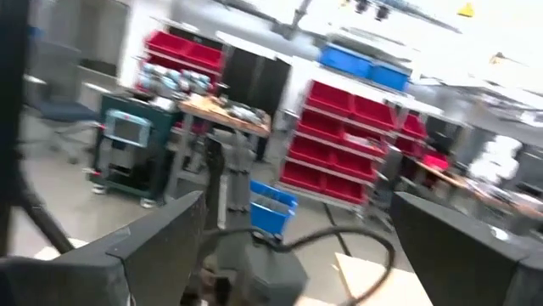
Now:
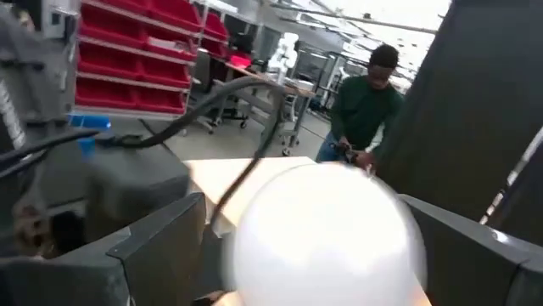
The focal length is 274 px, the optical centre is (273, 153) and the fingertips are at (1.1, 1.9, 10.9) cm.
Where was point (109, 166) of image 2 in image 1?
[251, 258]
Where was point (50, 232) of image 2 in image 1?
[214, 288]
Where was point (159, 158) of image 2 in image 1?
[284, 263]
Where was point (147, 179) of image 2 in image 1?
[269, 278]
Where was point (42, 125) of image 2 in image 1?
[235, 211]
